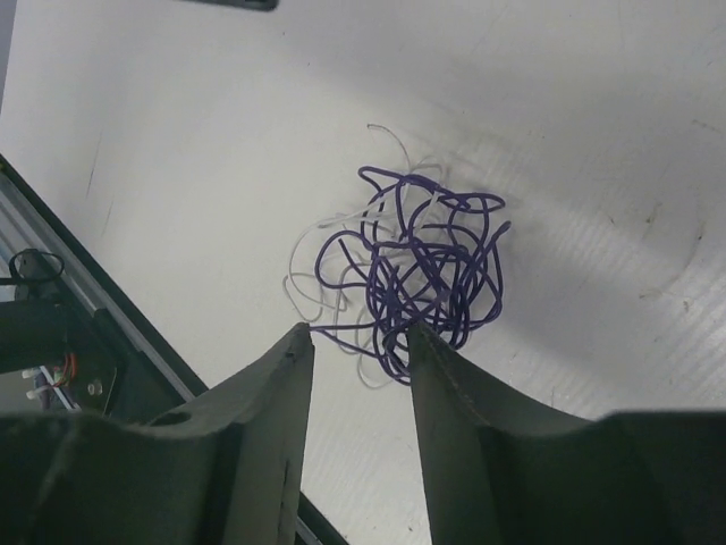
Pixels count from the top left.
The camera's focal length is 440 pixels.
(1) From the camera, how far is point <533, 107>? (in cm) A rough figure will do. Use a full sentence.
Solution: In camera coordinates, point <533, 107> has a depth of 19 cm.
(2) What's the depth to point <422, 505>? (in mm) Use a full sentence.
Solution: In camera coordinates, point <422, 505> has a depth of 228 mm.
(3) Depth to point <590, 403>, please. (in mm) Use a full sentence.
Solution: Point <590, 403> sits 183 mm from the camera.
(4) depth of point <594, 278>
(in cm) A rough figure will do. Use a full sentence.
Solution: From the lens, point <594, 278> is about 18 cm away.
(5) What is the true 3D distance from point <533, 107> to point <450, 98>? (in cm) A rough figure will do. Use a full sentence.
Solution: The vector from point <533, 107> to point <450, 98> has a length of 4 cm.
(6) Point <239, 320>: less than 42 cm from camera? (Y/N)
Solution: Y
